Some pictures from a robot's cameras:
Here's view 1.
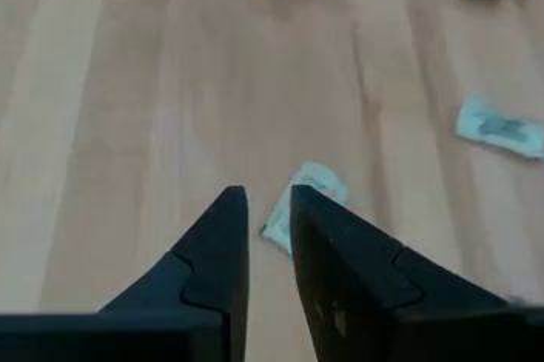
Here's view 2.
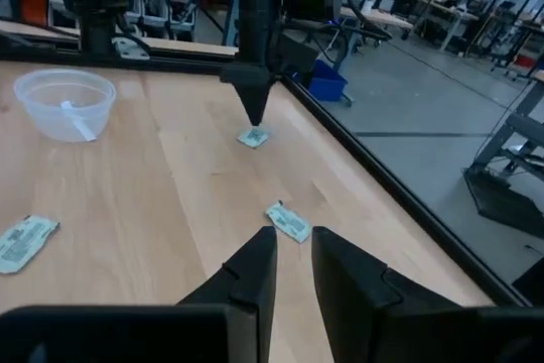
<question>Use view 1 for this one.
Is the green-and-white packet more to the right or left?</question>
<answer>Right.</answer>
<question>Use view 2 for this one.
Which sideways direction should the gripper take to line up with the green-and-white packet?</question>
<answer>Left.</answer>
